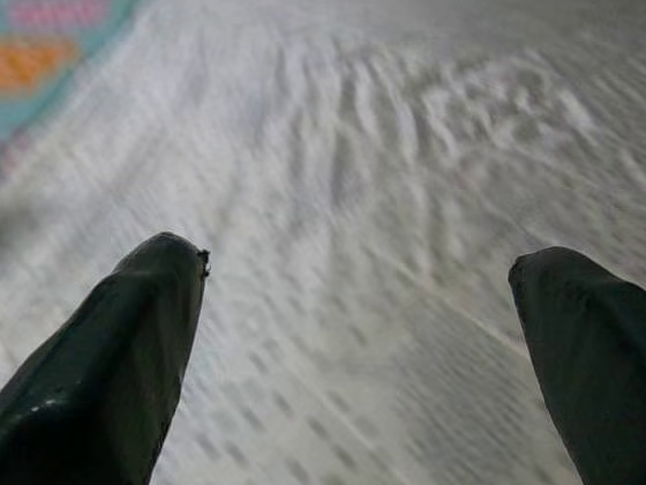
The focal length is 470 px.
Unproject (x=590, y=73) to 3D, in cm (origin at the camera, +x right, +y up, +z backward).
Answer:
(32.8, 20.8, -57.9)

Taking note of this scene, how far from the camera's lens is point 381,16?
0.676 metres

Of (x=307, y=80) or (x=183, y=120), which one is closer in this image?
(x=183, y=120)

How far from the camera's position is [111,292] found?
0.071 metres

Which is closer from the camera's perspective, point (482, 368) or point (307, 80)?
point (482, 368)

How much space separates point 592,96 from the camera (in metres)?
0.529

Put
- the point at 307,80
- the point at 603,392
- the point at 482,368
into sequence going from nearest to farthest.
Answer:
the point at 603,392
the point at 482,368
the point at 307,80

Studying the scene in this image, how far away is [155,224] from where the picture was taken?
0.319m

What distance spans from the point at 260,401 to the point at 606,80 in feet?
1.872

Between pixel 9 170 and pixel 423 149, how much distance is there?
0.330 m

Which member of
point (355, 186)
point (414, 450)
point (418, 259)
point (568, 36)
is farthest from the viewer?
point (568, 36)

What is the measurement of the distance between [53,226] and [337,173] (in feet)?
0.675

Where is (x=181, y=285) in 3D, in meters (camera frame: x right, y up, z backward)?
(-0.026, -0.008, -0.086)

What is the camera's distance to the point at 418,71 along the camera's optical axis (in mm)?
542

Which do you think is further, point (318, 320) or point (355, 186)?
point (355, 186)

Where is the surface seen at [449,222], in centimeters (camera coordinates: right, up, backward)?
(9.2, 1.4, -34.4)

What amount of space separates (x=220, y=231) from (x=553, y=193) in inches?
10.42

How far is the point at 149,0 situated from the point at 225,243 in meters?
0.516

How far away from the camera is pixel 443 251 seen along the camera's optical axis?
32.0 centimetres

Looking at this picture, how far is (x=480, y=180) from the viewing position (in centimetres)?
38.7

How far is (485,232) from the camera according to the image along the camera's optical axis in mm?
338

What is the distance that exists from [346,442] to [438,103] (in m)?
0.372

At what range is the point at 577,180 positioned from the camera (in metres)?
0.398
